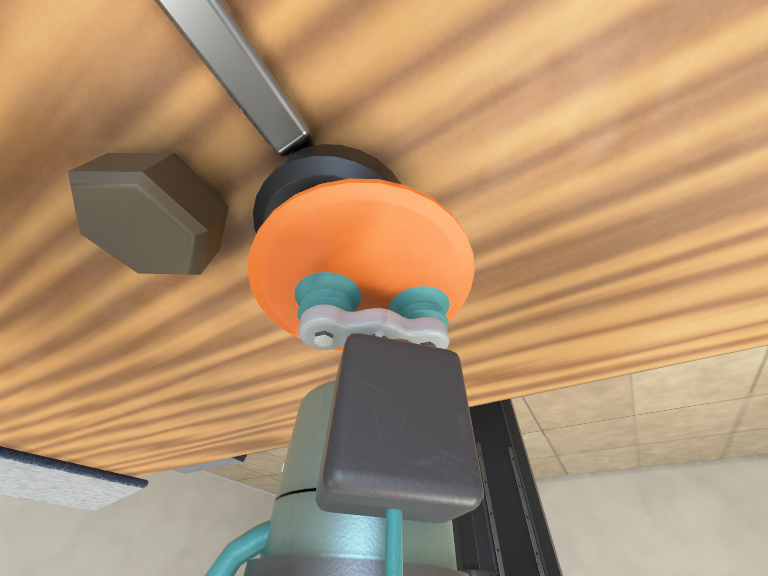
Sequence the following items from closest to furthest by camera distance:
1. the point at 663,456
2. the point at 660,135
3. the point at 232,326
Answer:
the point at 660,135 → the point at 232,326 → the point at 663,456

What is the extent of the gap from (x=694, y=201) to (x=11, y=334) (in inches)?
24.03

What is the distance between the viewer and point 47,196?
19.8cm

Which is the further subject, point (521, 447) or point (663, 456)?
point (663, 456)

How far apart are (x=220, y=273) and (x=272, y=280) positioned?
13.1cm

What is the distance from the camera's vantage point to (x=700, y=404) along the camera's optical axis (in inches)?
74.15

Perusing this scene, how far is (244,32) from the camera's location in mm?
132

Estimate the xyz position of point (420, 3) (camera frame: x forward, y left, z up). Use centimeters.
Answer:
(12.8, -1.6, 12.4)

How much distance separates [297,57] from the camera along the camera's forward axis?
0.142 m

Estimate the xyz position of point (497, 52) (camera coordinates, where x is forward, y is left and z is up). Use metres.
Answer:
(0.138, -0.053, 0.111)

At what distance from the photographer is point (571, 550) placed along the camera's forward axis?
2.580 meters

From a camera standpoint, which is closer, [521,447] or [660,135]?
[660,135]

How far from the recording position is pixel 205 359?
32.7 cm

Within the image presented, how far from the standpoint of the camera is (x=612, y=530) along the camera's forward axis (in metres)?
2.531

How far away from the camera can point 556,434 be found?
2284mm

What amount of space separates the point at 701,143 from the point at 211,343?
1.336 ft

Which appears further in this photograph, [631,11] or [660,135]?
[660,135]

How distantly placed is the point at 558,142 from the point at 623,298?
15.4 centimetres

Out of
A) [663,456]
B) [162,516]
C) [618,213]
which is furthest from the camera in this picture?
[162,516]

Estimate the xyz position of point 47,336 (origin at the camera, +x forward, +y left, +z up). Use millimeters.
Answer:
(310, 356, -51)

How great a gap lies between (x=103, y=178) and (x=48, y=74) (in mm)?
60

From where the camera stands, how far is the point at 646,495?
8.400 feet

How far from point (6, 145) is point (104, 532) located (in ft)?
12.870
